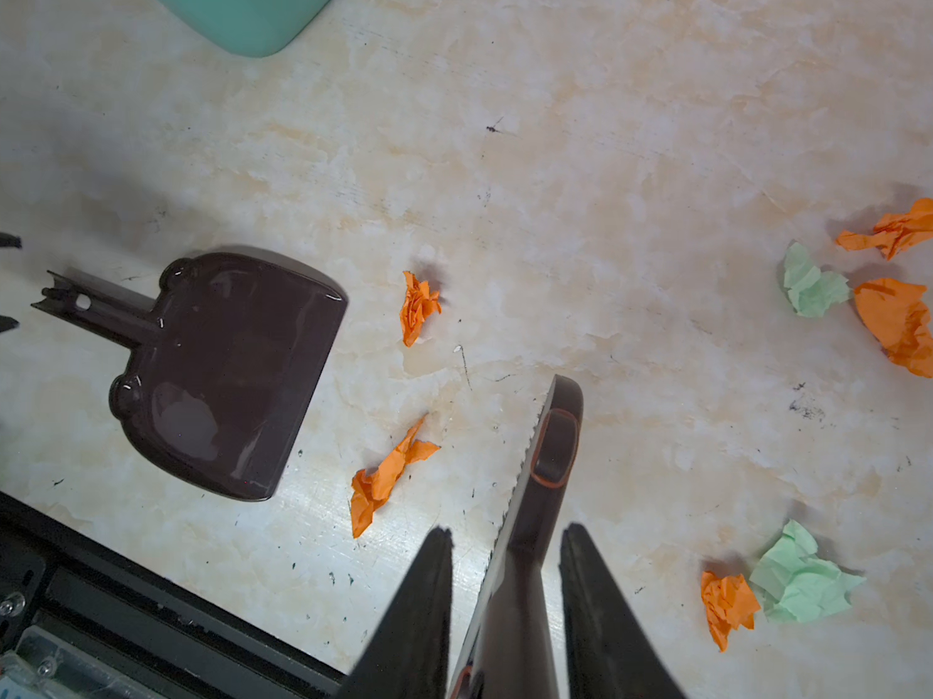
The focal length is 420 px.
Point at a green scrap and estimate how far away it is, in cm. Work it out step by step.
Position in the image: (801, 586)
Endpoints: (771, 621), (823, 559)
Apparent span = √((823 - 771)² + (621 - 559)²) = 81 px
Real span ≈ 5.4 cm
Depth = focal length × real span / apparent span = 420 × 5.4 / 81 = 28.0 cm
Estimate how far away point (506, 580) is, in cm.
7.5
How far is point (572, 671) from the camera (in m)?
0.069
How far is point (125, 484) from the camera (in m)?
0.337
